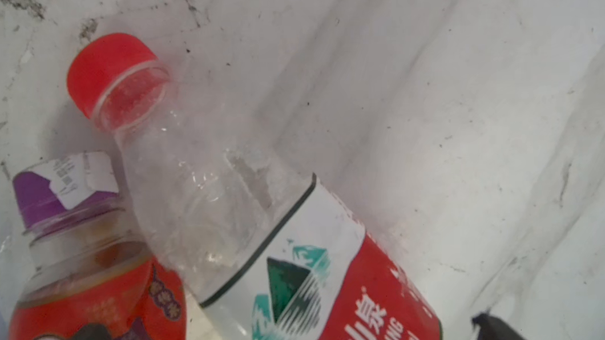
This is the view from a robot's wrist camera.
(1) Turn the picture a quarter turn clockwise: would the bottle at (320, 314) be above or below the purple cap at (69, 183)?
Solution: below
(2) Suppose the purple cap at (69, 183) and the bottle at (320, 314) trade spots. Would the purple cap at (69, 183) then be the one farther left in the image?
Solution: no
